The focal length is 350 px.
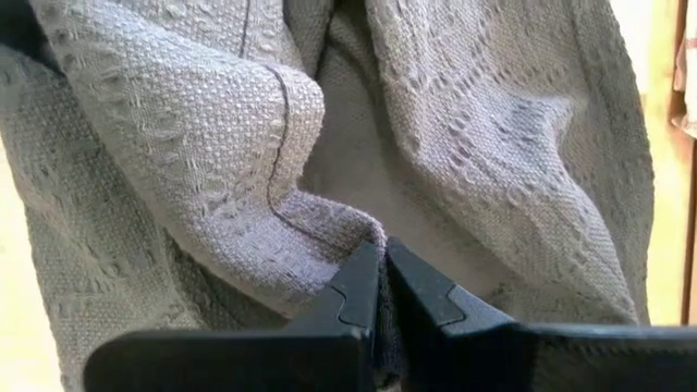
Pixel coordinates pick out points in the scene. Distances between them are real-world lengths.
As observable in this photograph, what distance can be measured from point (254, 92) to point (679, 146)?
282 mm

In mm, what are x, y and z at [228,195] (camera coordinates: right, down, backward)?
(-33, 0, -97)

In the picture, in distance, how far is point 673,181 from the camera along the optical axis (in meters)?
0.24

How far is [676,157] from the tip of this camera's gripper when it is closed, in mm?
248

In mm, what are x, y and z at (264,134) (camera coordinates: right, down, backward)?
(-24, -17, -98)

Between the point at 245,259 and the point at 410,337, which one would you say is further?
the point at 245,259

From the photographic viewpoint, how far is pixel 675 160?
234mm

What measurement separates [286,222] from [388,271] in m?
0.04

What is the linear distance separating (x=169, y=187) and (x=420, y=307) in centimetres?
6.9

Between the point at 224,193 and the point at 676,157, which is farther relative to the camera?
the point at 676,157

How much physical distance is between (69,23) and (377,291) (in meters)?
0.10

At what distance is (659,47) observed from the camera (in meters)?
0.22

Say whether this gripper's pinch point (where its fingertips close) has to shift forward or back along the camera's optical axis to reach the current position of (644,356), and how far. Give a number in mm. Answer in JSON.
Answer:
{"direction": "back", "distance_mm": 75}

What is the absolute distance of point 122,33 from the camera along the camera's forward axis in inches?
3.42

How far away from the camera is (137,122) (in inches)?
3.43

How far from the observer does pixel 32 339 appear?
161 mm

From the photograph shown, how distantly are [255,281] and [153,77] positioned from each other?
0.192 feet

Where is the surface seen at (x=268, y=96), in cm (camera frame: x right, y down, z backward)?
(-2.2, -2.8, -9.7)

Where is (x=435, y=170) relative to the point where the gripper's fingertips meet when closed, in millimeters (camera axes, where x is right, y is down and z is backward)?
(21, -28, -18)

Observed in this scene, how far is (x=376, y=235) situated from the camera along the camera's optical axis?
10.4cm

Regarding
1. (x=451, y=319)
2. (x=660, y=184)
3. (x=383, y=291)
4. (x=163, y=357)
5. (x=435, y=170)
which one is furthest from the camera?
(x=660, y=184)

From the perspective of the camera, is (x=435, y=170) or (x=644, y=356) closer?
(x=644, y=356)

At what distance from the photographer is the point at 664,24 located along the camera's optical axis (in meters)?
0.22

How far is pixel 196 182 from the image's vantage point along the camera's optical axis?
0.09 metres

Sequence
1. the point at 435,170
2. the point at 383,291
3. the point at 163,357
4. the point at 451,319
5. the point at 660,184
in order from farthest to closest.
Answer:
the point at 660,184 → the point at 435,170 → the point at 383,291 → the point at 451,319 → the point at 163,357

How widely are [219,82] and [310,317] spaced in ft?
0.21

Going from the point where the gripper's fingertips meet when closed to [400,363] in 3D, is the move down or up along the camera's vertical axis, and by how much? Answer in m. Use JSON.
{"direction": "down", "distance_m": 0.020}
